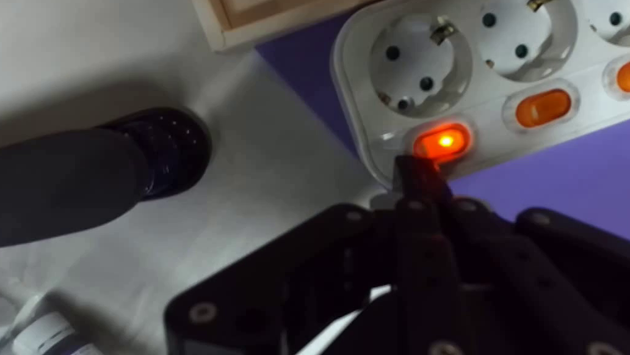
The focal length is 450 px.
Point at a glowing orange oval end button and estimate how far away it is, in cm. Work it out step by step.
Location: (445, 140)
Opposite edges: (414, 153), (471, 135)
Apparent size = √((471 - 414)² + (153 - 135)²) = 60 px
Real size ≈ 2.3 cm
Depth = focal length · real size / apparent size = 450 · 2.3 / 60 = 17.2 cm
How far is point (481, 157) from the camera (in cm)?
17.5
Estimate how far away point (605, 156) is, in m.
0.218
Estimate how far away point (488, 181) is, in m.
0.215
